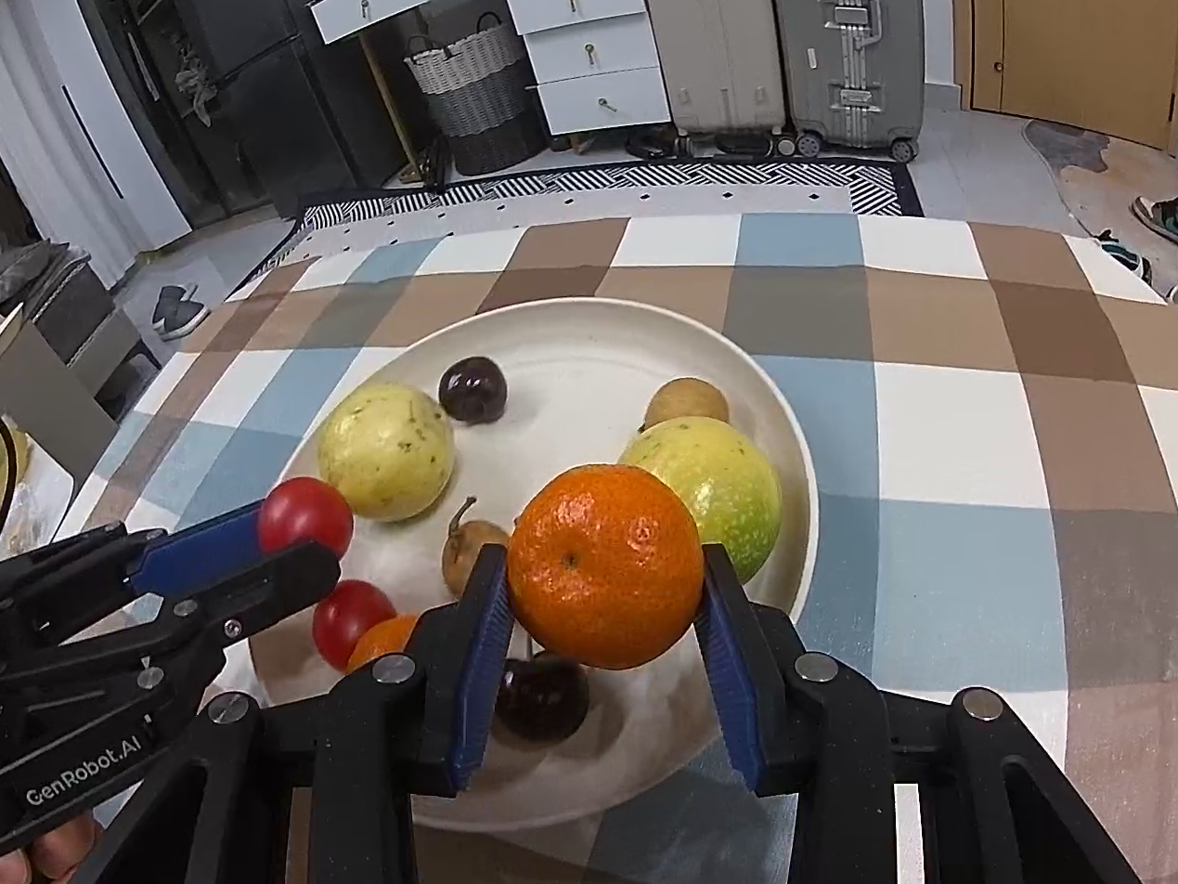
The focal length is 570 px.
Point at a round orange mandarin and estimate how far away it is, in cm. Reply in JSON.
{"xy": [605, 565], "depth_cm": 9.9}
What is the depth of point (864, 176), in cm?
114.8
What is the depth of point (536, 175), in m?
1.505
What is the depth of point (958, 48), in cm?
122.0
